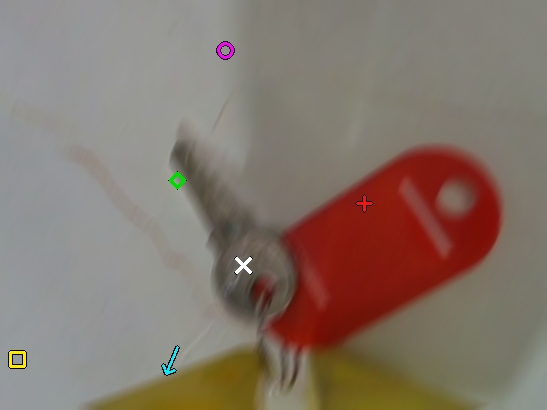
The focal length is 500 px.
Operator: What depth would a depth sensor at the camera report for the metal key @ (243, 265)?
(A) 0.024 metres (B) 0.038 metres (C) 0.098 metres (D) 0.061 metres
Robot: (C)
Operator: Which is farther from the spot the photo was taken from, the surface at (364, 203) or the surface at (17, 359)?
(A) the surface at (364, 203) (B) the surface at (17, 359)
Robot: (B)
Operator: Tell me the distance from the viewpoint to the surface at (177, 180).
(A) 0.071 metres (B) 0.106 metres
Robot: (B)
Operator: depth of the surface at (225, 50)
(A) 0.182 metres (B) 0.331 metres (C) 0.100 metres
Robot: (C)
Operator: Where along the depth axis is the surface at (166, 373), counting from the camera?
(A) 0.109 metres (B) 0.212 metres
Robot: (A)
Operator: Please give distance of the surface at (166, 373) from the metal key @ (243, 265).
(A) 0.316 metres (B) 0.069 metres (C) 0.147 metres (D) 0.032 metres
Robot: (D)
